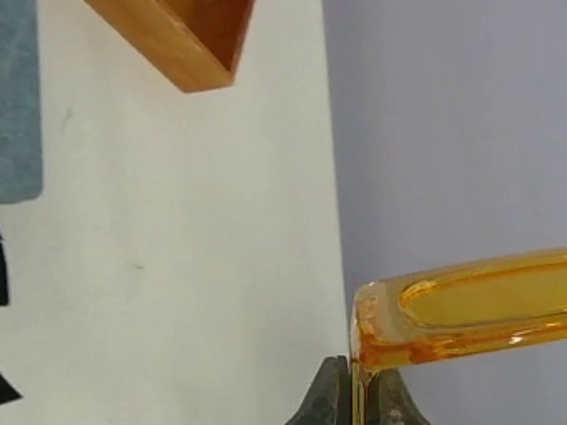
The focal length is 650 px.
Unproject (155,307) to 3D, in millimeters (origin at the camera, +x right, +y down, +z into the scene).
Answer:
(-94, 72, 492)

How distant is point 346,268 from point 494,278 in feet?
2.274

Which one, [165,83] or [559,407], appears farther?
[559,407]

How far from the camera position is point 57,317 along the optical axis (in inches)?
16.49

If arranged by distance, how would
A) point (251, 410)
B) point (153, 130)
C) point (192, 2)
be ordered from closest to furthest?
point (153, 130), point (192, 2), point (251, 410)

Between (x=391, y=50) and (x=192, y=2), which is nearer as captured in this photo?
(x=192, y=2)

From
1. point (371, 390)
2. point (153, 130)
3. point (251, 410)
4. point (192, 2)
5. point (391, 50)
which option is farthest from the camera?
point (391, 50)

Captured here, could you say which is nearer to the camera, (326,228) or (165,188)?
(165,188)

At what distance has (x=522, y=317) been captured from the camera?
0.381 feet

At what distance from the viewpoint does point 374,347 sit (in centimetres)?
11.8

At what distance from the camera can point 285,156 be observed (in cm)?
66.3

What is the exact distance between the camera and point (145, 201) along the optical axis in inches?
19.43

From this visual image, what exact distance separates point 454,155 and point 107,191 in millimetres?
420

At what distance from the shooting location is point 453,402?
75.9 cm

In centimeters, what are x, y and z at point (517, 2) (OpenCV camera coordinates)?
(25.0, -22.4, 69.1)

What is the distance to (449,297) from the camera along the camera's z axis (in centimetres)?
12.6

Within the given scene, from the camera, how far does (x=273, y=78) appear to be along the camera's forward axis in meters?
0.655

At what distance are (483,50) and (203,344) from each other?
0.441 meters

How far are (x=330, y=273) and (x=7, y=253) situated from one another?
400 millimetres

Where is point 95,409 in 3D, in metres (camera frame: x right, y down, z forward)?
(-0.124, 0.131, 0.437)

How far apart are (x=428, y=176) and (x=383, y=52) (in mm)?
155

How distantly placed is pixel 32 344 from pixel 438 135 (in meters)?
0.503

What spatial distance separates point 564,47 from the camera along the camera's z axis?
0.668 metres
